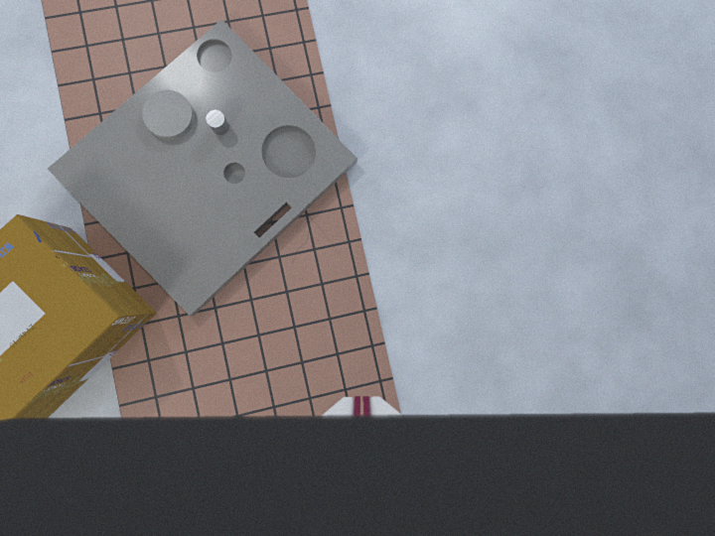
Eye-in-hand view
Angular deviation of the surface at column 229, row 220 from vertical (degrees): 90 deg
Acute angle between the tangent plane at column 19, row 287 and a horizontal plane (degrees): 0 deg
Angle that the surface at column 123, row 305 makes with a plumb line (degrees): 0 deg
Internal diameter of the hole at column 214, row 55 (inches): 1 inch
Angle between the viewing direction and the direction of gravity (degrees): 5 deg
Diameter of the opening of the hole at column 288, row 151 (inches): 2 inches
